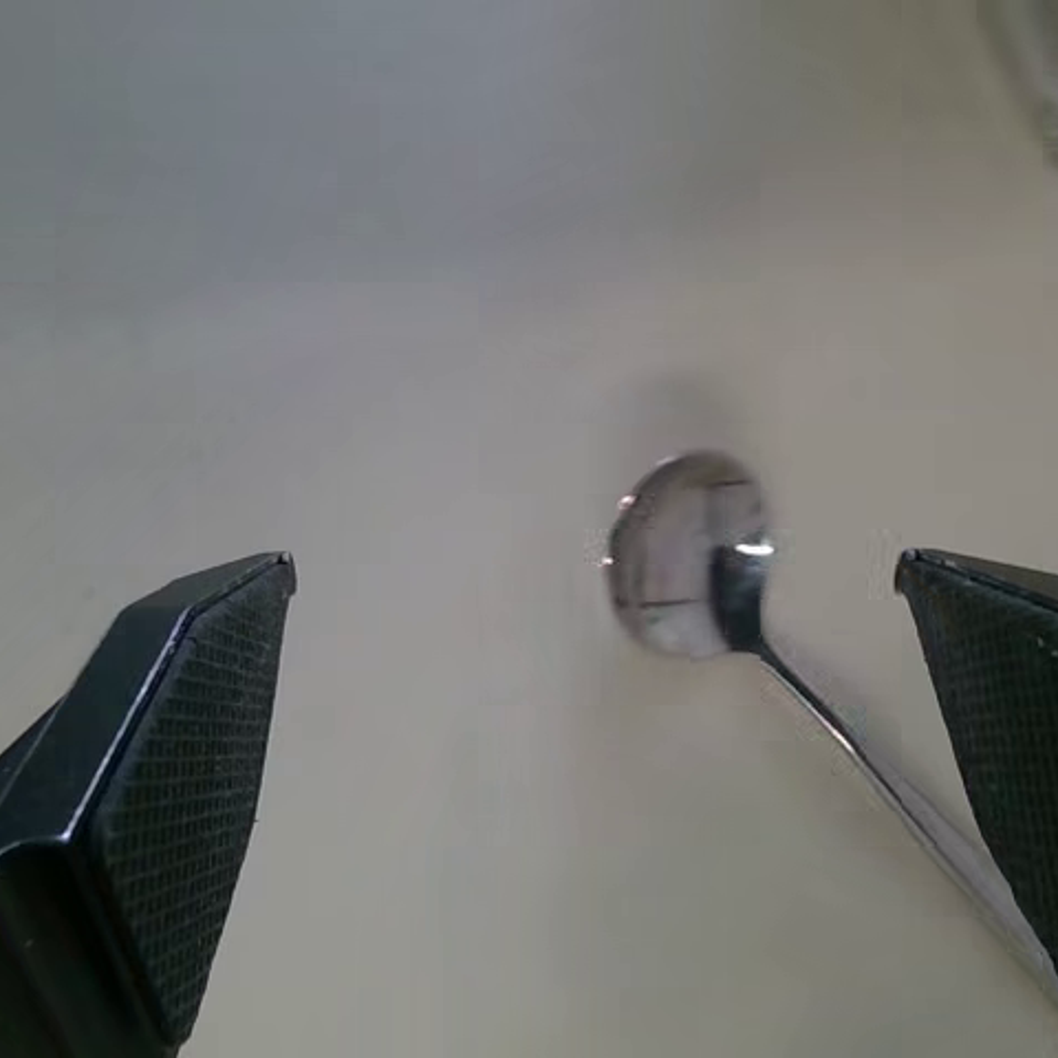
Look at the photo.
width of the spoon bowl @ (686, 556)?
Best guess: 4.0 cm.
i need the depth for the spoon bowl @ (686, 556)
I'd say 20.0 cm.
